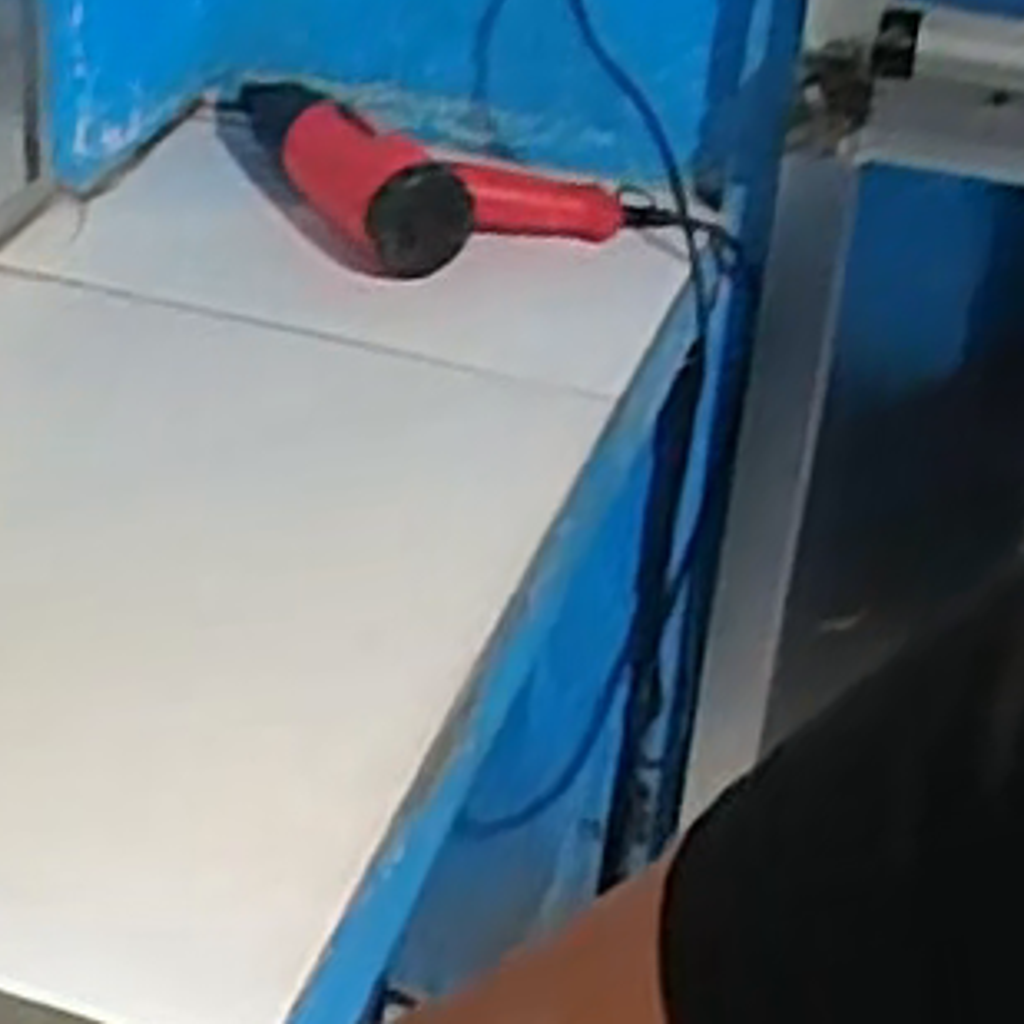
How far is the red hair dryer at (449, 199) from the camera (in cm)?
136.1
